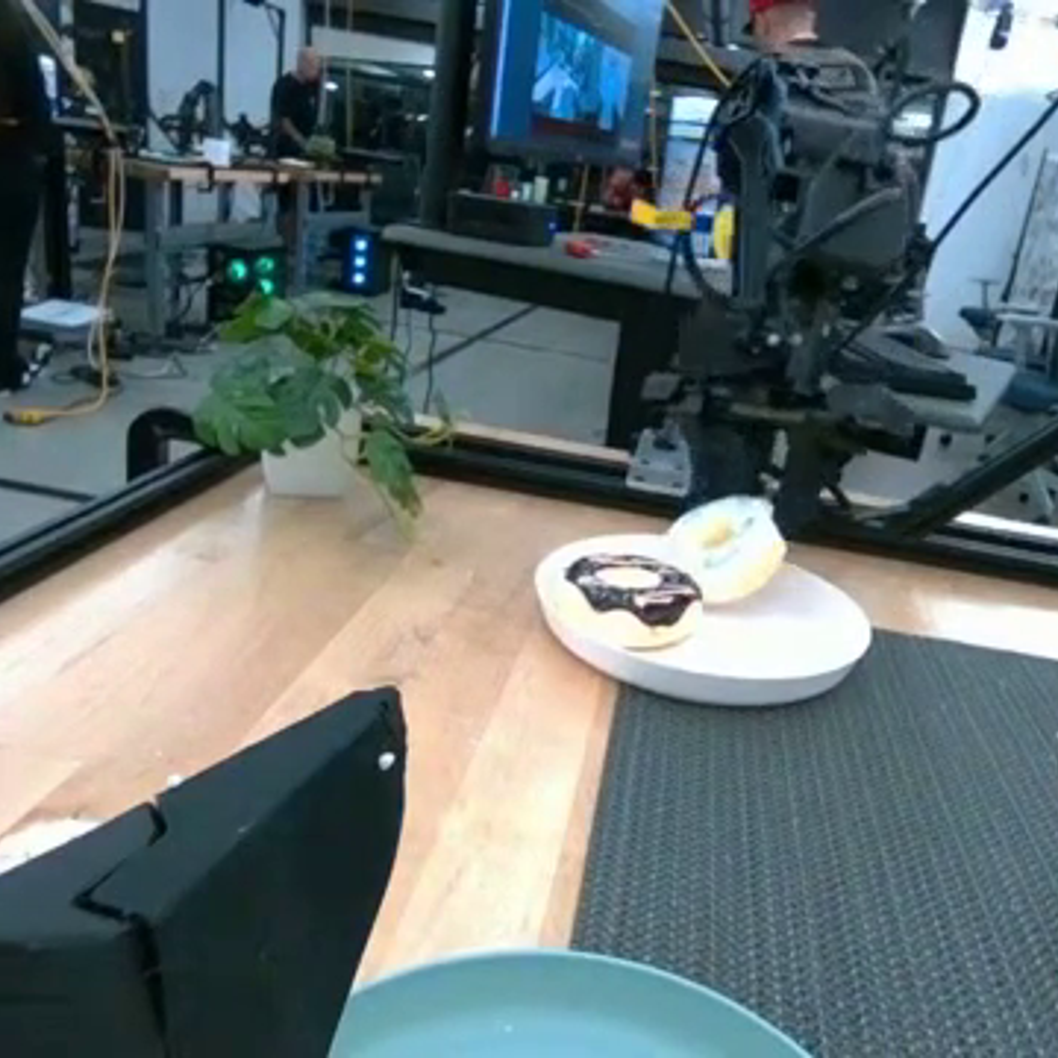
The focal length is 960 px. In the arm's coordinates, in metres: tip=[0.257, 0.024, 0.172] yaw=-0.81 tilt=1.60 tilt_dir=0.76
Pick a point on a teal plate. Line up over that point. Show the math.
Teal plate: at (562, 1006)
Going straight down, the gripper lands: below the image
Error right in the image ≈ -0.007 m
Error up in the image ≈ 0.126 m
Image right, in the arm's axes = (cos(yaw), sin(yaw)) = (cos(-0.81), sin(-0.81)) = (0.689, -0.724)
Image up, in the arm's axes = (-sin(yaw), cos(yaw)) = (0.724, 0.689)
Move = error right · image right + error up · image up = -0.007 · (0.689, -0.724) + 0.126 · (0.724, 0.689) = (0.086, 0.092) m
Goal = tip + move = (0.257, 0.024) + (0.086, 0.092) = (0.343, 0.116) m
Distance to move = √(0.086² + 0.092²) = 0.126 m
Lined up before moving (within 0.02 m)? 0.126 ≥ 0.02, so no
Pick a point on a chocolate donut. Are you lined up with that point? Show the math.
Chocolate donut: at (633, 592)
Going straight down, the gripper lands: below the image
Error right in the image ≈ 0.007 m
Error up in the image ≈ 0.393 m
Image right, in the arm's axes = (cos(yaw), sin(yaw)) = (cos(-0.81), sin(-0.81)) = (0.689, -0.724)
Image up, in the arm's axes = (-sin(yaw), cos(yaw)) = (0.724, 0.689)
Move = error right · image right + error up · image up = 0.007 · (0.689, -0.724) + 0.393 · (0.724, 0.689) = (0.289, 0.266) m
Goal = tip + move = (0.257, 0.024) + (0.289, 0.266) = (0.546, 0.290) m
Distance to move = √(0.289² + 0.266²) = 0.393 m
Lined up (within 0.02 m)? 0.393 ≥ 0.02, so no
